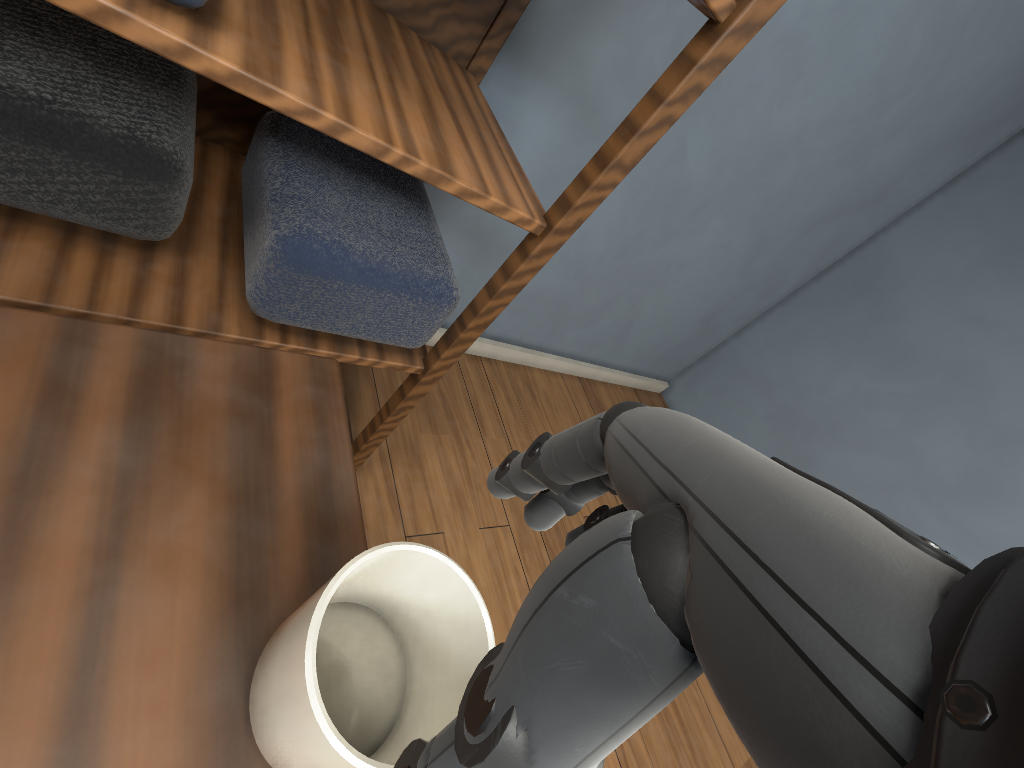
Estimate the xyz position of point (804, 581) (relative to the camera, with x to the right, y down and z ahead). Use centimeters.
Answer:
(3.6, 2.5, 5.8)

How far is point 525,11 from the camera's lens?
39.78 inches

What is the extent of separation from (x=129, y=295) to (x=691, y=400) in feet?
8.900

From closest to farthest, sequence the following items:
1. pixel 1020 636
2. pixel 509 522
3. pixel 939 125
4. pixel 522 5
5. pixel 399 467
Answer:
pixel 1020 636
pixel 522 5
pixel 399 467
pixel 509 522
pixel 939 125

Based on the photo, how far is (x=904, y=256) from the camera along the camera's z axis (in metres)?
2.147

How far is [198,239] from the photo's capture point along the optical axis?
2.716 ft

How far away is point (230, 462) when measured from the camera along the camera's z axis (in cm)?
28.1

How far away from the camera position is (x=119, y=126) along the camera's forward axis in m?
0.626

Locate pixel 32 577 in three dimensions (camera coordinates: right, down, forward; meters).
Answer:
(-0.210, 0.085, 0.203)

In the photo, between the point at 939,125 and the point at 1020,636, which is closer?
the point at 1020,636

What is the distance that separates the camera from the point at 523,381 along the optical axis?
207.9cm

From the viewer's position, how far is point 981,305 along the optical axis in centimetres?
193.9

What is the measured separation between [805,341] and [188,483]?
275.4cm

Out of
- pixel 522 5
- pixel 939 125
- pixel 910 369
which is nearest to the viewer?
pixel 522 5

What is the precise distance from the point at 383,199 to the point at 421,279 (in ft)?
0.653

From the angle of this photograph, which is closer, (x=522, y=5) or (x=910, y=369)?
(x=522, y=5)

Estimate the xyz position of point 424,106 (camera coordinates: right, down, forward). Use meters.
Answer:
(-0.138, -0.439, 0.733)

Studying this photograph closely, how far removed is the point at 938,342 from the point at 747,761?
6.123 feet

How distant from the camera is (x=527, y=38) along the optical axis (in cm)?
105.6

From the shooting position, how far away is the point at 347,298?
78.8 centimetres

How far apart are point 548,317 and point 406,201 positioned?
110.2 centimetres

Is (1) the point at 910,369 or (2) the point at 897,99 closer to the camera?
(2) the point at 897,99

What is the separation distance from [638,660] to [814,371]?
2744 mm
